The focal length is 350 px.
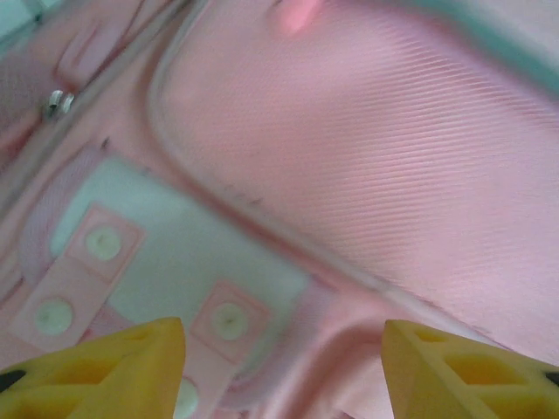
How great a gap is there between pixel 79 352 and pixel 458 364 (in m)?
0.079

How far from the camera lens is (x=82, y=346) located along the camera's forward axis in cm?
7.3

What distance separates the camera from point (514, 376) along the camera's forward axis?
0.217 ft

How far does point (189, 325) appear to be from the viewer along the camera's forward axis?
0.131 metres

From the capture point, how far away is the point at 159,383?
0.248ft

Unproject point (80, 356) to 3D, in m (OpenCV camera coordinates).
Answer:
(-0.040, 0.030, 0.070)

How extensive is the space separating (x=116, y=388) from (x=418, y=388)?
0.201ft

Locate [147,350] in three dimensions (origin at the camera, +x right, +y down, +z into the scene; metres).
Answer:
(-0.027, 0.029, 0.072)

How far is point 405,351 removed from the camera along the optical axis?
0.081m

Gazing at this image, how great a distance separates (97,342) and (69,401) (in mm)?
18

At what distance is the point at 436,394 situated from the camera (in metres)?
0.068

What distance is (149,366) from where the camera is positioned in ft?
0.228

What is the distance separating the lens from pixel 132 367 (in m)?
0.066

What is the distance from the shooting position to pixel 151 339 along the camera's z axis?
7.8cm

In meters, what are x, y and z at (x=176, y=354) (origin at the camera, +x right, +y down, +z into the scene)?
(-0.026, 0.037, 0.088)
